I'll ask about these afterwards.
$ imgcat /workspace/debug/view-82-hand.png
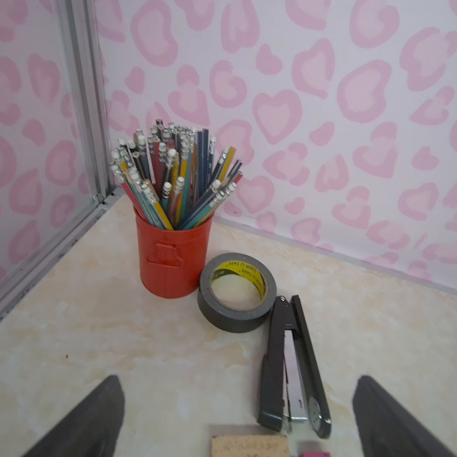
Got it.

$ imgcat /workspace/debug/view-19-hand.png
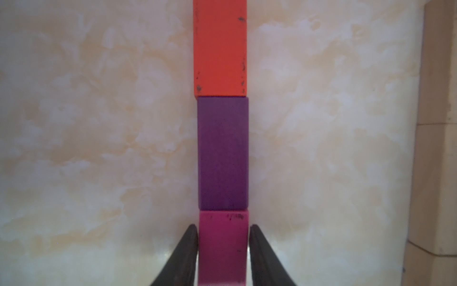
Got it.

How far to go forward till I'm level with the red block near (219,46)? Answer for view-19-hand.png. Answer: About 3.7 centimeters.
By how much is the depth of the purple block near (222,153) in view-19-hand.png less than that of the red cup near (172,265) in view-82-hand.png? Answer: 23.5 centimeters.
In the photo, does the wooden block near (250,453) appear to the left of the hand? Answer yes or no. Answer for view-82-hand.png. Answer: No.
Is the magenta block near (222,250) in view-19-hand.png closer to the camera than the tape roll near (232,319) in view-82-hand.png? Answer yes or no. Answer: Yes.
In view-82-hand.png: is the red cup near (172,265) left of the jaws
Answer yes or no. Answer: Yes.
